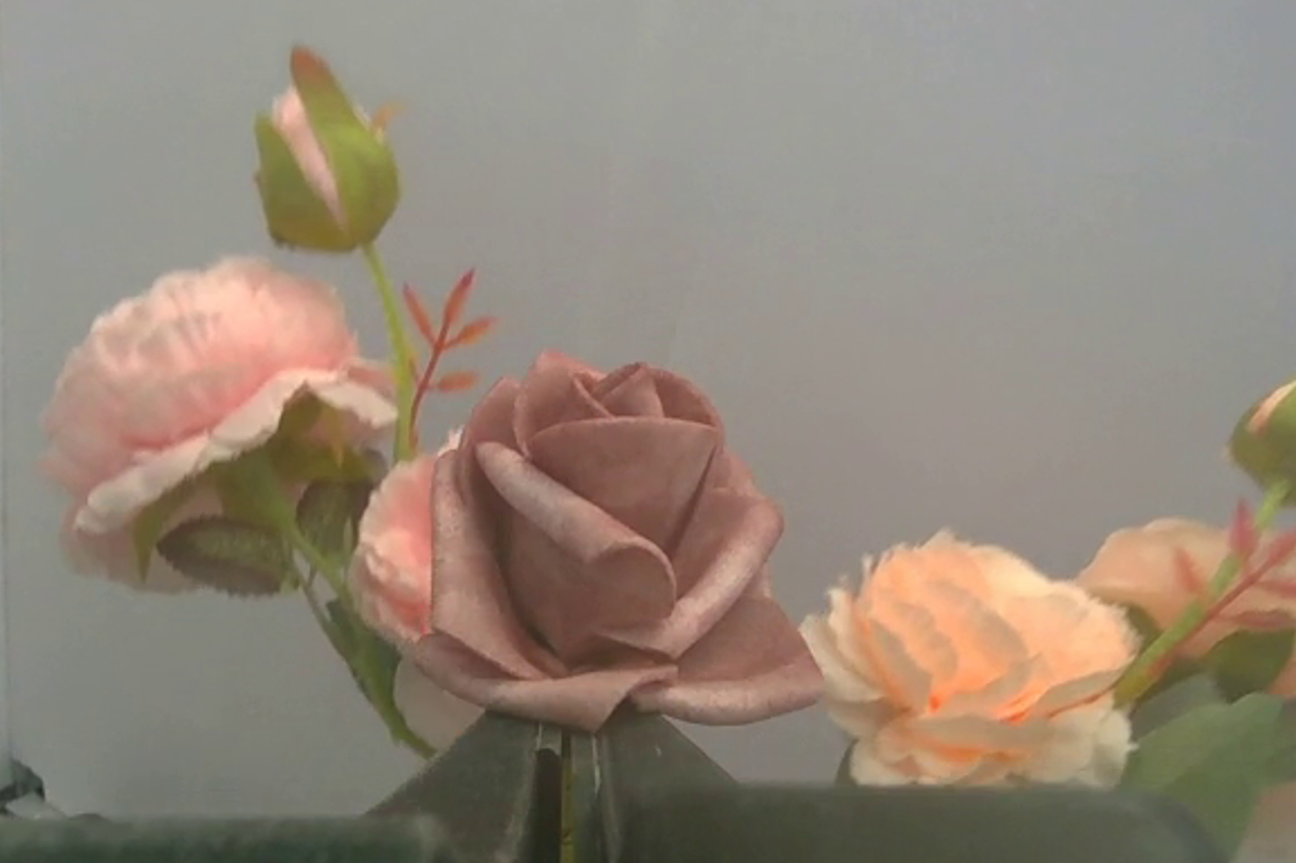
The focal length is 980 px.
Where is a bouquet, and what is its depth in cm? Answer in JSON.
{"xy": [519, 560], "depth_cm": 11.4}
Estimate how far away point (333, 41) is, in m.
0.439
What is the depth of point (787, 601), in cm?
39.6
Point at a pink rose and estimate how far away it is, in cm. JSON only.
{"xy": [187, 369], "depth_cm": 17.8}
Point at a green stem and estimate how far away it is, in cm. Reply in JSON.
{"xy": [1133, 684], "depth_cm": 19.5}
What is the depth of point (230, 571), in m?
0.199
